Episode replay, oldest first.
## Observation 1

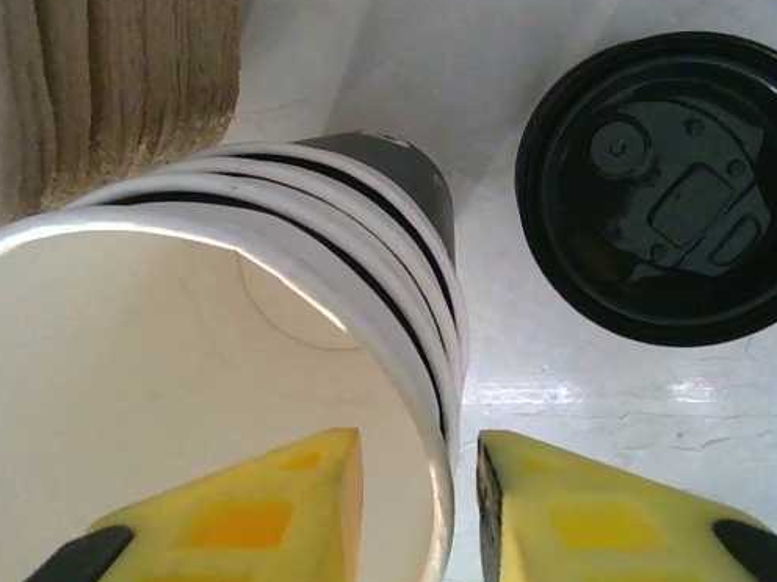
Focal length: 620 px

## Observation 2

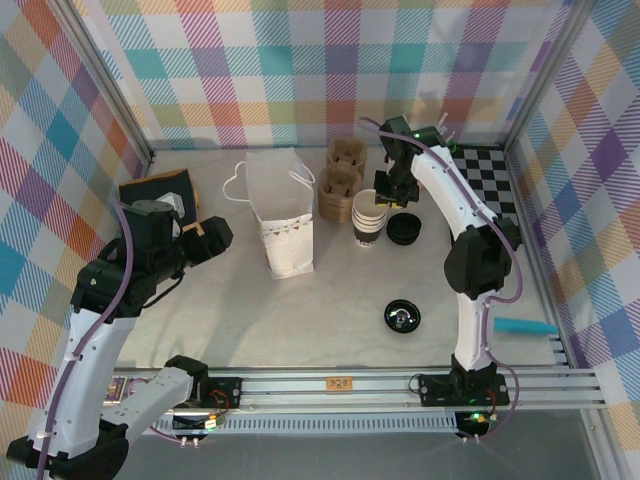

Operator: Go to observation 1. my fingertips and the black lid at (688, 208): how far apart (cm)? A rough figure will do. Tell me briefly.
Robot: About 14 cm straight-line.
